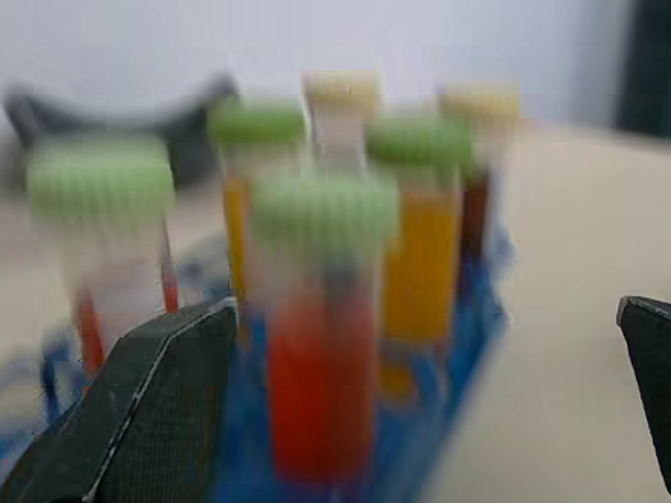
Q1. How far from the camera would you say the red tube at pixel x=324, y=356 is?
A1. 5.8 inches

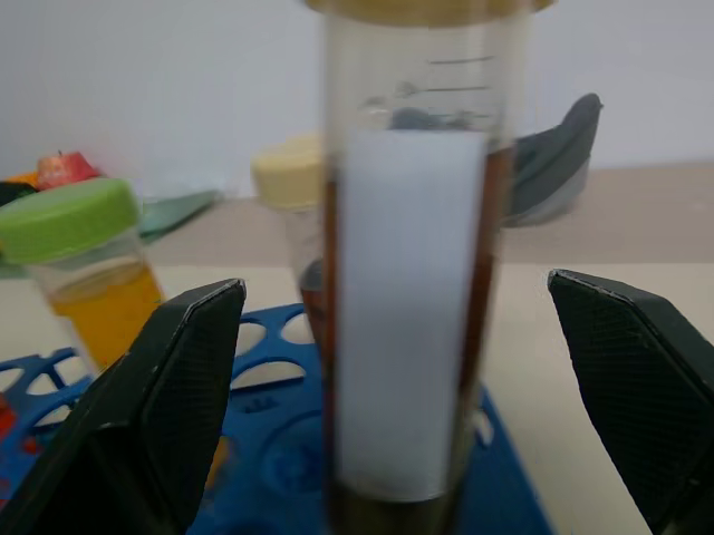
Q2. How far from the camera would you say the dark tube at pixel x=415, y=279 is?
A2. 2.5 inches

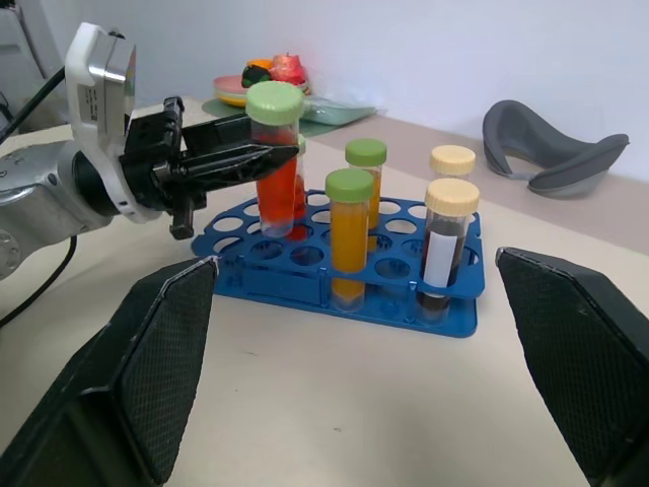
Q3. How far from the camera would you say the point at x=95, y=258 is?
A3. 15.3 inches

